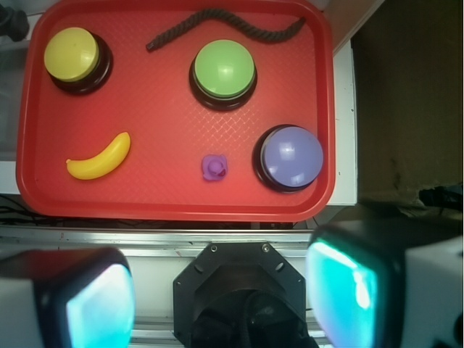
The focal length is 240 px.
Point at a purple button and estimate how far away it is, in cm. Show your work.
Location: (291, 156)
Edges: (286, 127), (297, 189)
Span in the image = sqrt((297 - 286)**2 + (189 - 127)**2) = 63 px
Physical span ~ 7.5 cm
Distance from the camera = focal length * physical span / span in the image = 240 * 7.5 / 63 = 28.6 cm
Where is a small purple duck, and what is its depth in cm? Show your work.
Location: (214, 167)
Edges: (214, 154), (214, 180)
Span in the image = 180 - 154 = 26 px
Physical span ~ 3.2 cm
Distance from the camera = focal length * physical span / span in the image = 240 * 3.2 / 26 = 29.5 cm
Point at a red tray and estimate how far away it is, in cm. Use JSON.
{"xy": [174, 195], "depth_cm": 30.3}
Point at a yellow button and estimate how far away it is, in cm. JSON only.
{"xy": [73, 56], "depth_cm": 27.4}
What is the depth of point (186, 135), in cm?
30.8
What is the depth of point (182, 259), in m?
0.298
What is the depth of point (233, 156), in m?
0.308
